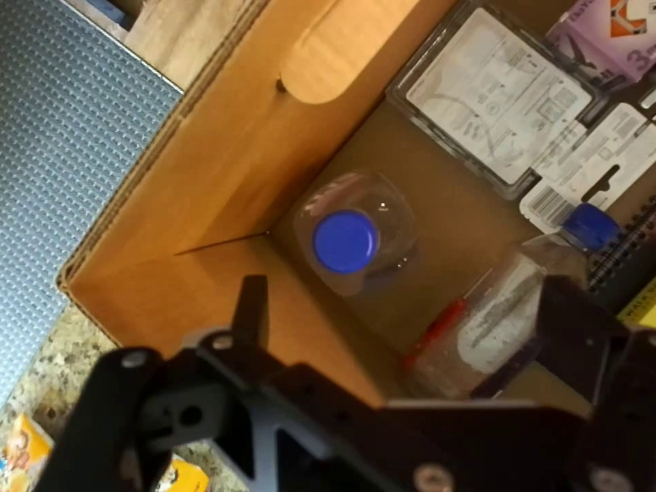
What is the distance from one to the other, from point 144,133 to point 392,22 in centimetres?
127.6

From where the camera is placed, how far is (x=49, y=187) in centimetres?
142.5

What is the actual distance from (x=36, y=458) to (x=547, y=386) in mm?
371

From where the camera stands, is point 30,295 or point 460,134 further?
point 30,295

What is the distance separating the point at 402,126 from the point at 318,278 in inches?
5.58

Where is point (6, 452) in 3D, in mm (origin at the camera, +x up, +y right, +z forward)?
(-148, -230, 352)

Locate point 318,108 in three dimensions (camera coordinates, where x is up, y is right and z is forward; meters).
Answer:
(0.077, -0.006, 0.280)

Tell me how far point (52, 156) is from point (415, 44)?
53.52 inches

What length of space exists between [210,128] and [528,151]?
258mm

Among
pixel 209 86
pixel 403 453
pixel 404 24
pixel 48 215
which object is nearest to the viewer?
pixel 403 453

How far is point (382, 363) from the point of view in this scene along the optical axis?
36.8 centimetres

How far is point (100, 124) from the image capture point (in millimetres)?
1373

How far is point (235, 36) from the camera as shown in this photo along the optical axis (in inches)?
6.22

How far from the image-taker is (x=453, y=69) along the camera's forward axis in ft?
1.198

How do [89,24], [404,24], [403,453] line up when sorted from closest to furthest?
[403,453] → [404,24] → [89,24]

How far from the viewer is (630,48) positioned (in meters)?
0.310

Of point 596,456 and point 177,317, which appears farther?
point 177,317

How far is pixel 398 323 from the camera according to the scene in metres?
0.411

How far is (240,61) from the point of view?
0.166 metres

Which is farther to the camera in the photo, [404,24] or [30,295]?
[30,295]

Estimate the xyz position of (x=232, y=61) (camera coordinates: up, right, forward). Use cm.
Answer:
(6.0, -3.1, 16.2)

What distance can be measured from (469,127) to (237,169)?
198mm

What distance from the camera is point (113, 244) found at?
18.6 centimetres
